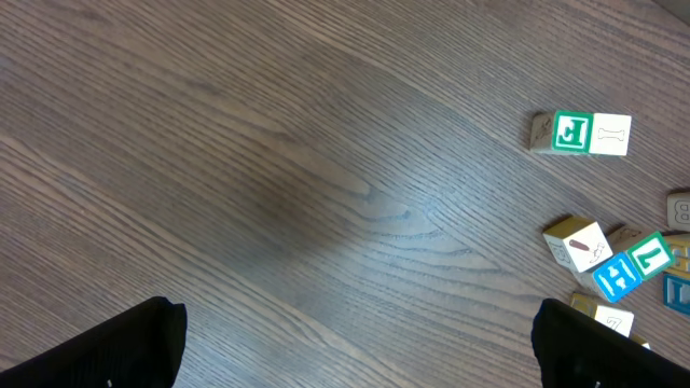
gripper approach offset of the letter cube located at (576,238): 15.7 centimetres
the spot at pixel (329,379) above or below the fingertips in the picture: below
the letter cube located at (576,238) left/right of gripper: right
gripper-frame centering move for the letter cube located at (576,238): 17.9 centimetres right, then 7.7 centimetres down
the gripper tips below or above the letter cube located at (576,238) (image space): below
